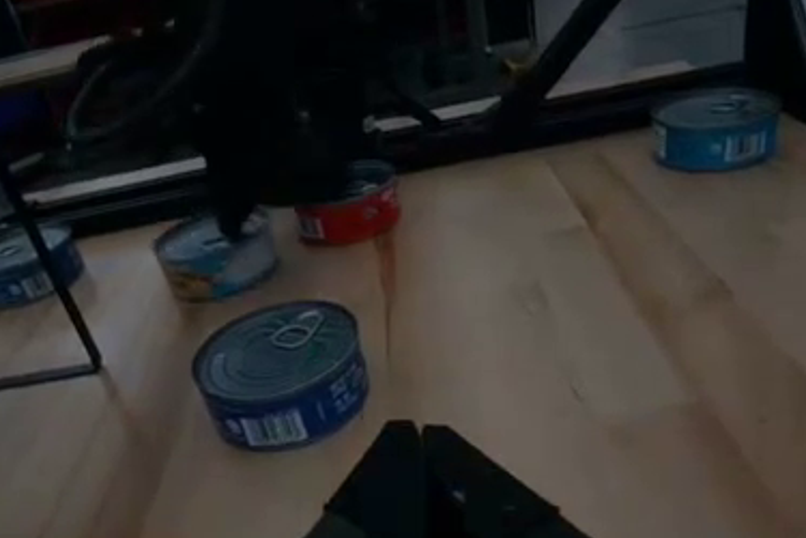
The width across the blue-labelled tin @ (x=280, y=369) works out to 7.5 cm.
Measured point to point, the red can @ (x=347, y=222) and the blue-labelled tin @ (x=280, y=369) are 19.3 cm apart.
Depth-wise, of the blue-labelled tin @ (x=280, y=369) and the red can, the nearer is the blue-labelled tin.
